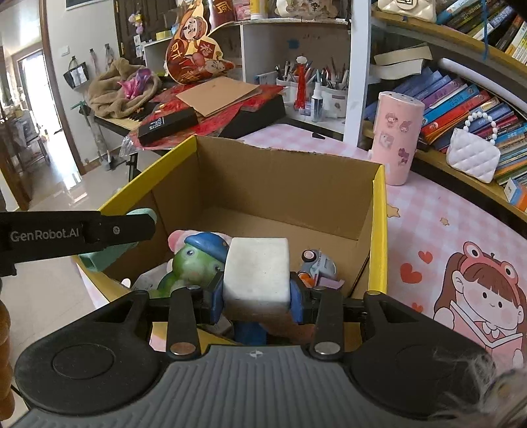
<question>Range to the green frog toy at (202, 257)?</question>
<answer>176 mm.</answer>
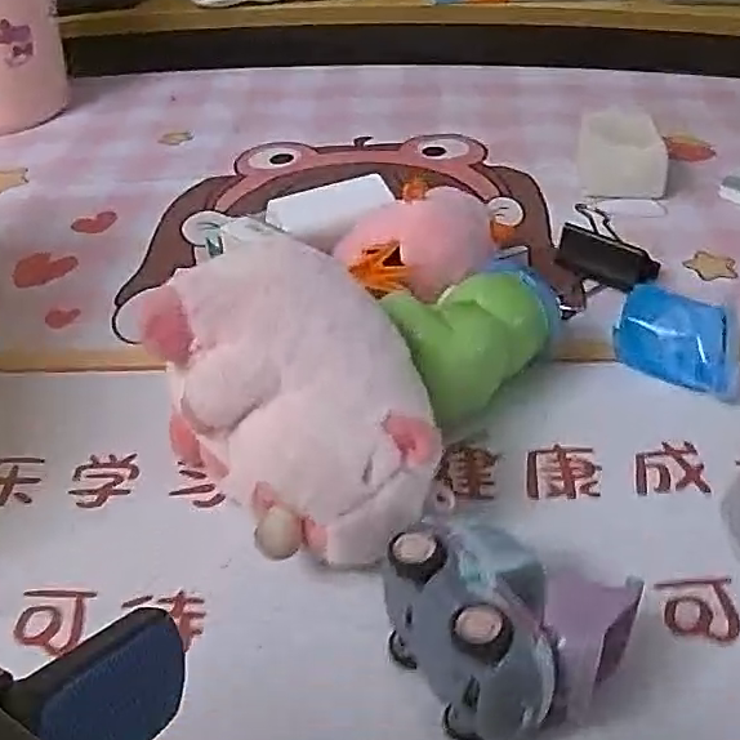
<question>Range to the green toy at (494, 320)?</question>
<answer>348 mm.</answer>
